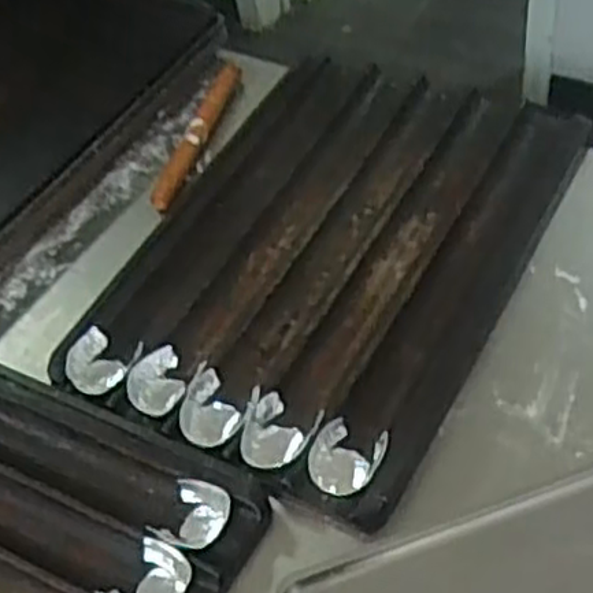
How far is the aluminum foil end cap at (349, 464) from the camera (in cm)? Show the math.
Edges: (342, 418), (321, 491)
True size ≈ 7.3 cm
Size in the image = √((342 − 321)² + (491 − 418)²) = 76 px
Focal length ≈ 930 px
Depth = focal length × true size / size in the image = 930 × 7.3 / 76 = 89.3 cm
